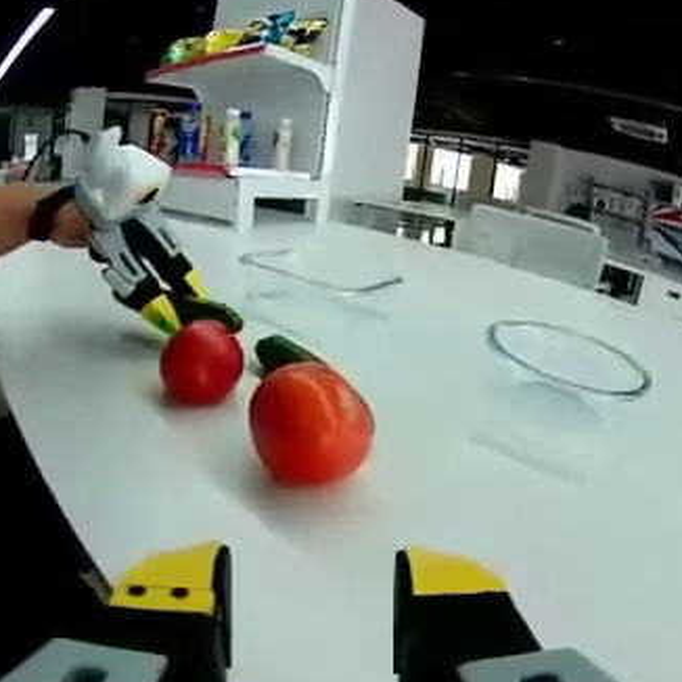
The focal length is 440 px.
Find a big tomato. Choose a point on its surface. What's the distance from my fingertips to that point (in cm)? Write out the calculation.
Where the fingertips would meet: at (355, 517), depth ≈ 12.8 cm
Big tomato: at (308, 419), depth ≈ 24.7 cm
Ahead = object depth − fingertip depth = 24.7 − 12.8 = 11.9 cm
Right of the fingertips ≈ -1.7 cm
Down from the fingertips ≈ -0.9 cm
Straight-line distance = √(ahead² + right² + down²) = √(11.9² + (-1.7)² + (-0.9)²) = 12.1 cm
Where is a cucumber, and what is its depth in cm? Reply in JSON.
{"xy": [277, 352], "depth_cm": 40.0}
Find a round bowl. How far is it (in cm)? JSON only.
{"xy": [559, 356], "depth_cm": 43.4}
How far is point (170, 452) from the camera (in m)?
0.29
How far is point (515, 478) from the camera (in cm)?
30.2
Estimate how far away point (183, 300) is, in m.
0.42
